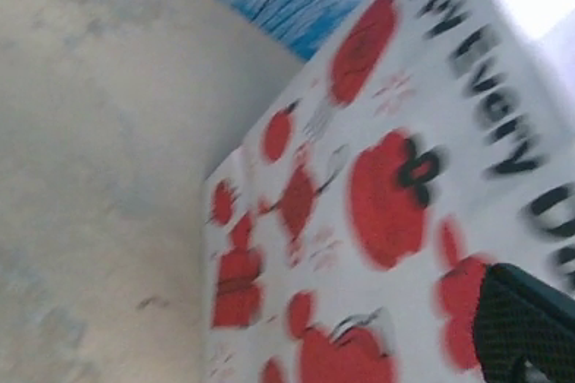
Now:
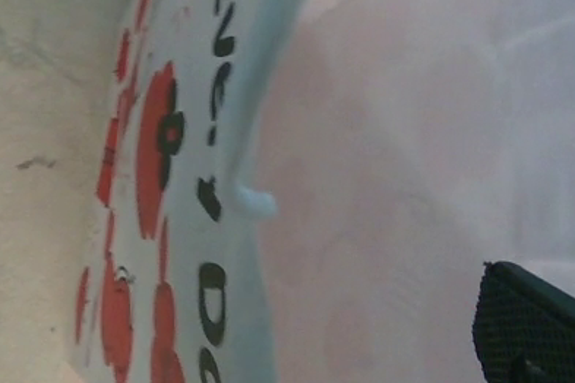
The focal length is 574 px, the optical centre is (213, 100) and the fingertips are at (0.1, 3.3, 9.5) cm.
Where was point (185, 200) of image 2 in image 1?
[472, 190]
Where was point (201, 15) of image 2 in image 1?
[434, 86]
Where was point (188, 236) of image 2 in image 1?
[493, 199]
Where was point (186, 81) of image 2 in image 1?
[430, 129]
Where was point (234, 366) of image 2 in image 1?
out of view
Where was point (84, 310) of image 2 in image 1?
out of view
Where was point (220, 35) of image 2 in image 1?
[474, 83]
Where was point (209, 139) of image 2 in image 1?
[490, 141]
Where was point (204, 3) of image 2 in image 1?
[435, 79]
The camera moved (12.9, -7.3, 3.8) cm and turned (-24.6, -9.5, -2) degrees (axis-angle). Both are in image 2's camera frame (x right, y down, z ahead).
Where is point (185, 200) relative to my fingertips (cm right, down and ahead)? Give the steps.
Match in image 1: (472, 190)
Lens distortion: small
Without the rotation = (472, 190) rotated by (24.6, 9.5, 2) degrees = (607, -53)
Disparity in x = 607 - 185 = 422 px
Pixels from centre = 607 - 213 = 394 px
Depth = (focal length · move right - pixels from centre · move ahead) / disparity = (574 · 12.9 - 394 · 3.8) / 422 = (7404.6 - 1497.2) / 422 = 5907.4 / 422 = 14.0 cm
Right of the camera = (x - centre x) · depth / focal length = (185 - 213) · 14.0 / 574 = -0.7 cm
Down from the camera = (y - centre y) · depth / focal length = (200 - 100) · 14.0 / 574 = 2.4 cm
From the fingertips = (right, down, depth) - fingertips = (-0.7, 2.4, 14.0) - (0.1, 3.3, 9.5) = (-0.8, -0.9, 4.5) cm
Between the fingers? no
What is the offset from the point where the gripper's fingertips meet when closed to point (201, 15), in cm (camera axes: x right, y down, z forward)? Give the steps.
Match in image 1: (434, 86)
Lens distortion: small
Without the rotation = (434, 86) rotated by (24.6, 9.5, 2) degrees = (593, -183)
Disparity in x = 593 - 201 = 392 px
Pixels from centre = 593 - 213 = 380 px
Depth = (focal length · move right - pixels from centre · move ahead) / disparity = (574 · 12.9 - 380 · 3.8) / 392 = (7404.6 - 1444) / 392 = 5960.6 / 392 = 15.2 cm
Right of the camera = (x - centre x) · depth / focal length = (201 - 213) · 15.2 / 574 = -0.3 cm
Down from the camera = (y - centre y) · depth / focal length = (15 - 100) · 15.2 / 574 = -2.3 cm
From the fingertips = (right, down, depth) - fingertips = (-0.3, -2.3, 15.2) - (0.1, 3.3, 9.5) = (-0.4, -5.6, 5.7) cm
Between the fingers? no
